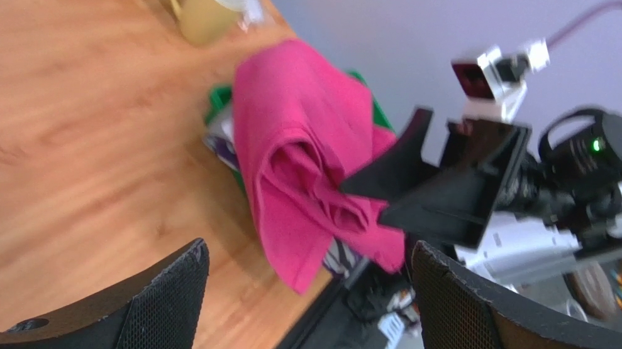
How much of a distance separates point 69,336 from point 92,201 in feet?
1.446

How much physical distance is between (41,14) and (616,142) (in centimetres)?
64.0

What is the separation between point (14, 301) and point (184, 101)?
336 millimetres

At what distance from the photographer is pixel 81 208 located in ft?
1.461

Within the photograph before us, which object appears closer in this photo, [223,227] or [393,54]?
[223,227]

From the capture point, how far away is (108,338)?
75 mm

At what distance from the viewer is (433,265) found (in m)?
0.123

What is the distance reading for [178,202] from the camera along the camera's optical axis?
521 millimetres

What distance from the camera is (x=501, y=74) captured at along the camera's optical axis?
1.106 feet

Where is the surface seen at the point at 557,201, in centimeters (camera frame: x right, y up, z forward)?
(22.4, -2.4, 36.7)

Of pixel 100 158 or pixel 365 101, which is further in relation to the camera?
pixel 365 101

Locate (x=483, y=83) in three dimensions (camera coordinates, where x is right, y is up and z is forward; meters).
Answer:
(0.144, 0.076, 0.344)

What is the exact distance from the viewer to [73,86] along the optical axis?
1.664 feet

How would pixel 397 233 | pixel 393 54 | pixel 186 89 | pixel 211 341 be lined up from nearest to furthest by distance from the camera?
pixel 211 341 < pixel 397 233 < pixel 186 89 < pixel 393 54

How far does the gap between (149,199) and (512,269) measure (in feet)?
2.535

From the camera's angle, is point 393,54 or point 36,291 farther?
point 393,54

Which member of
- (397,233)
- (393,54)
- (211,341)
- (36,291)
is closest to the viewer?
(36,291)

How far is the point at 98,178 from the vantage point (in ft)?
1.549

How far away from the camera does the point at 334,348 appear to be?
56.3cm

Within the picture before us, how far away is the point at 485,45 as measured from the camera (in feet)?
2.390

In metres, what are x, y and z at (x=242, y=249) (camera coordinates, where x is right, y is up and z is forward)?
(-0.093, -0.102, 0.548)

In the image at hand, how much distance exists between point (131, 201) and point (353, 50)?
0.560 meters

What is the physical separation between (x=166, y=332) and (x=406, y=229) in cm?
22.7
